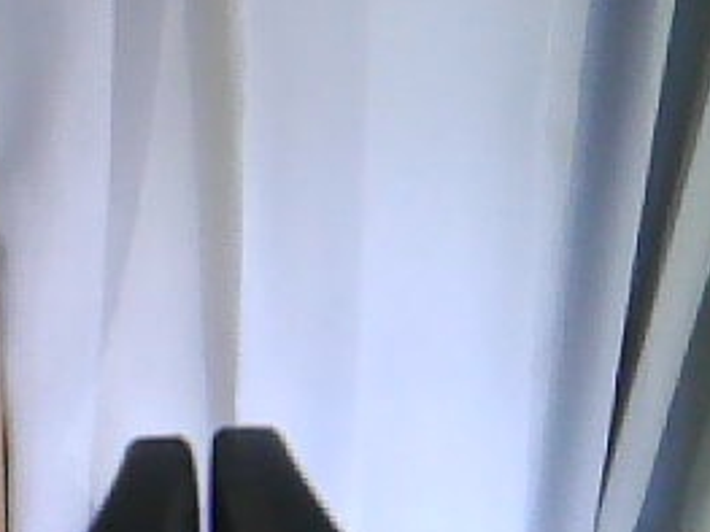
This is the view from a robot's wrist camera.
Of pixel (676, 328) and pixel (128, 220), the camera is closer to pixel (128, 220).
Looking at pixel (624, 287) and pixel (220, 260), the camera sits closer to pixel (220, 260).
Pixel (98, 349) sits ninety-six centimetres from the camera.
From where the picture was taken, pixel (25, 338) is about ninety-four centimetres away.
